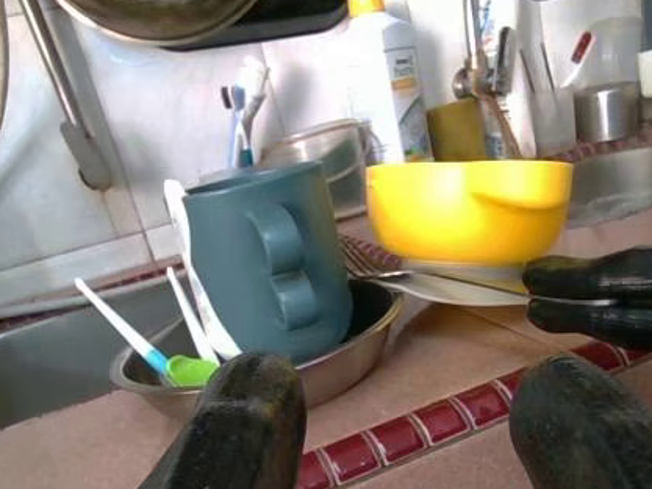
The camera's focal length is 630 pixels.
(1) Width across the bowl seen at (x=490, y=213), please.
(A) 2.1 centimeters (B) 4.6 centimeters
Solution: (B)
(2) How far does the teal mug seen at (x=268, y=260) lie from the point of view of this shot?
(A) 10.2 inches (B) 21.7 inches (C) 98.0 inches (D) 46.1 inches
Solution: (A)
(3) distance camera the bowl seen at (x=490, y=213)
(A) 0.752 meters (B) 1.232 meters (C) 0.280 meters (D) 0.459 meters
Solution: (C)
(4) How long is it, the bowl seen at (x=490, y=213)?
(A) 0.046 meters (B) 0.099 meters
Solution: (B)
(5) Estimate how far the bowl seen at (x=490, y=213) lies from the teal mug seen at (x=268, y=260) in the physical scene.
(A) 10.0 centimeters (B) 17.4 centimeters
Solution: (A)
